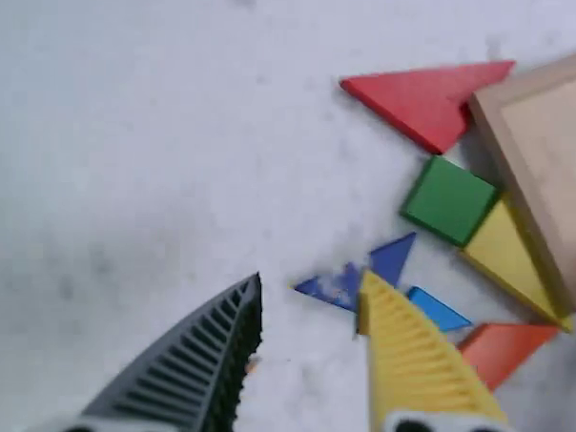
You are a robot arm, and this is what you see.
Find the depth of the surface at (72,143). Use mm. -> I'd estimate 224mm.
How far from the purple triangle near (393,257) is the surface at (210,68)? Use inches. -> I get 5.5in.
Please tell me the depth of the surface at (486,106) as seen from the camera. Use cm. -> Approximately 21.3cm.
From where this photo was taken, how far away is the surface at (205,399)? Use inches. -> That's 3.3in.
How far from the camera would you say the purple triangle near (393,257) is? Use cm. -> It's 21.6cm away.
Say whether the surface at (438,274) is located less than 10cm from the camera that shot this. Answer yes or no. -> No
